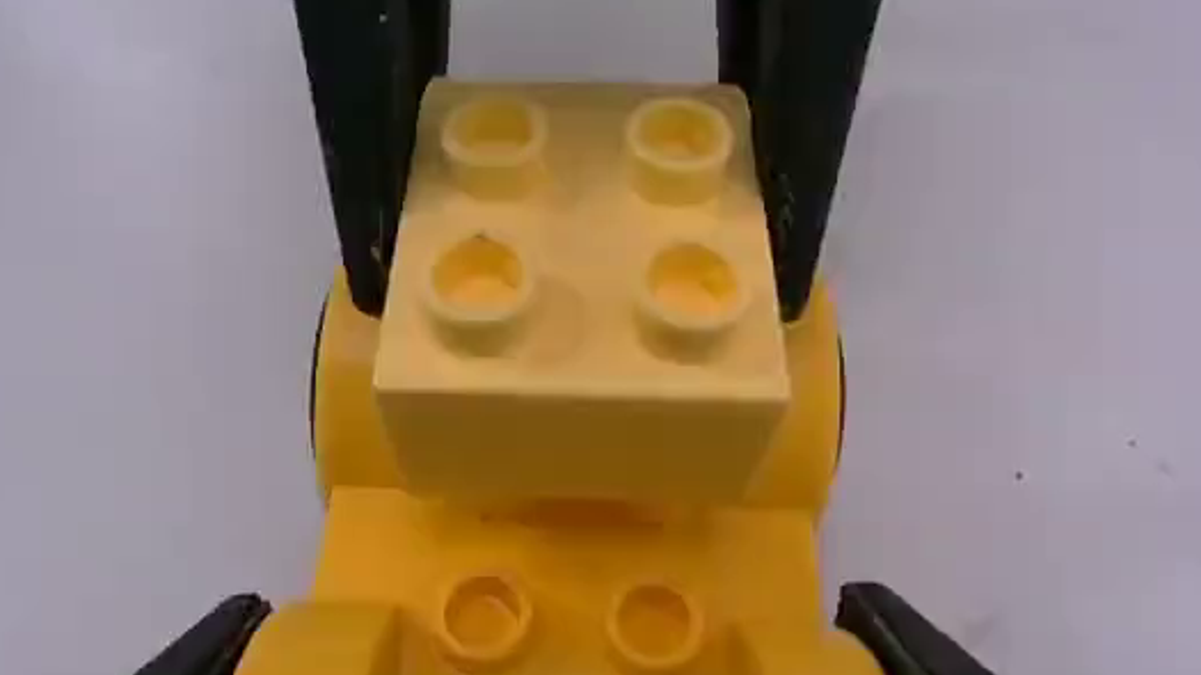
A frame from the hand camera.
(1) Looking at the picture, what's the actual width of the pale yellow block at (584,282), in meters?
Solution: 0.032 meters
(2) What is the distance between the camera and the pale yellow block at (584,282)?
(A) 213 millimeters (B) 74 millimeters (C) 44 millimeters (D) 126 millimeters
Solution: B
